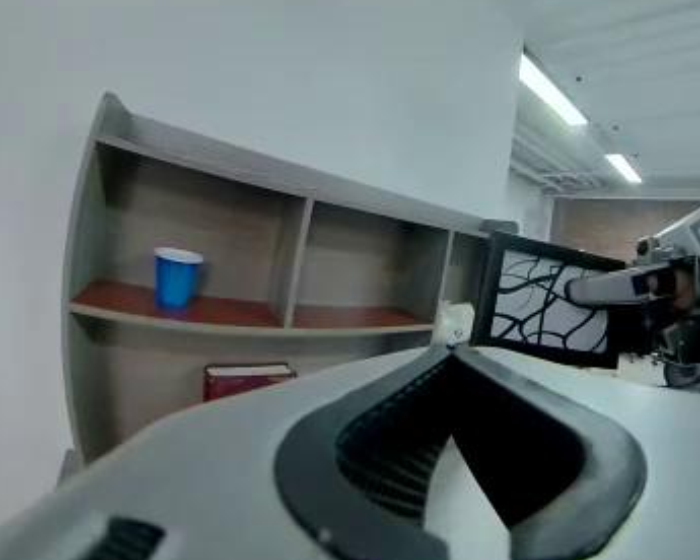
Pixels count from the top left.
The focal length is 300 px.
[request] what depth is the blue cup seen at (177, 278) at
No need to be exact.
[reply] 46 cm
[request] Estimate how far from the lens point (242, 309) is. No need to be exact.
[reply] 56 cm
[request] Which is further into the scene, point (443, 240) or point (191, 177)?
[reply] point (443, 240)
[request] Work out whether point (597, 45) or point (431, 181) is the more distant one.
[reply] point (597, 45)
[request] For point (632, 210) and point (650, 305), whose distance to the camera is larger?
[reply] point (632, 210)
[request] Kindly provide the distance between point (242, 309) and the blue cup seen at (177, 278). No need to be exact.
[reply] 13 cm
